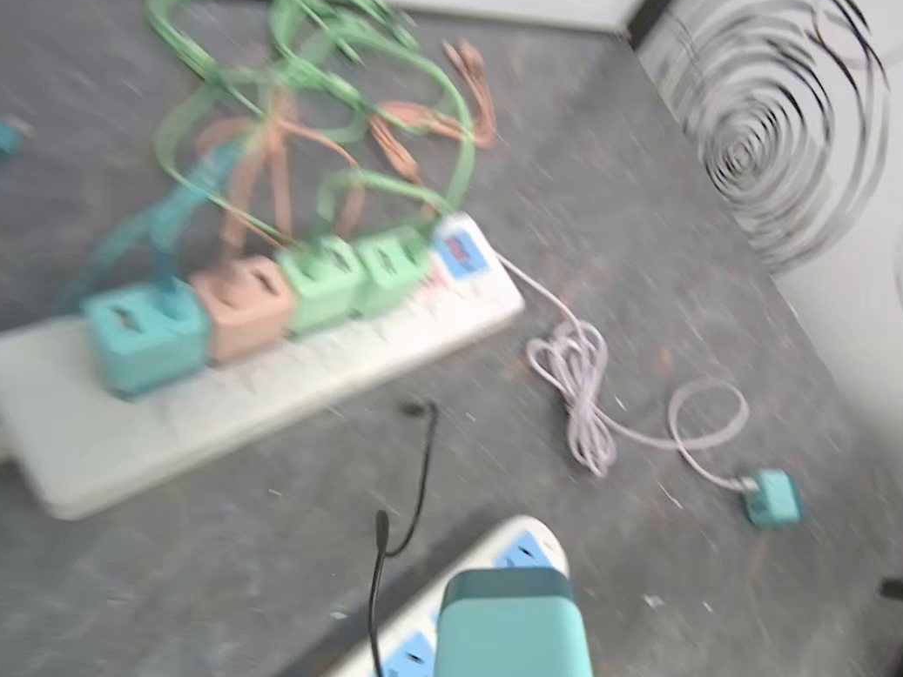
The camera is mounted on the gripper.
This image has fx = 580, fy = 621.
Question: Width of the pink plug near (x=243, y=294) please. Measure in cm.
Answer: Around 3.8 cm.

